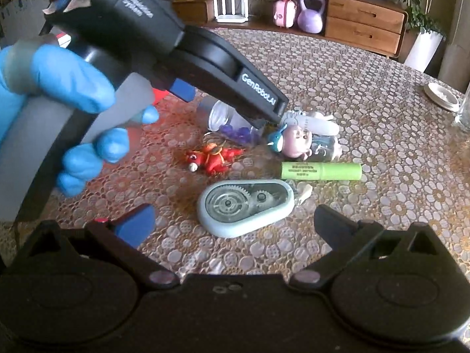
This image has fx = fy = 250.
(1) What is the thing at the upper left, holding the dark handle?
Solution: It is a hand wearing a blue glove.
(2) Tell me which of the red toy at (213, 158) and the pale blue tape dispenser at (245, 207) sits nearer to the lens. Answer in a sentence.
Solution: Looking at the red toy at (213, 158) and the pale blue tape dispenser at (245, 207), what sits nearer the lens is the pale blue tape dispenser.
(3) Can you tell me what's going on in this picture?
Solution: A gloved hand holds a dark GenRobot device over a patterned tablecloth scattered with small items, including a correction tape dispenser, a red toy and a green tube, with black gripper jaws in the foreground.
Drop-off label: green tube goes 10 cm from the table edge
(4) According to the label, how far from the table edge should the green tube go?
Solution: 10 cm
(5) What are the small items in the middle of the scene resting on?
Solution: A table with a patterned tablecloth
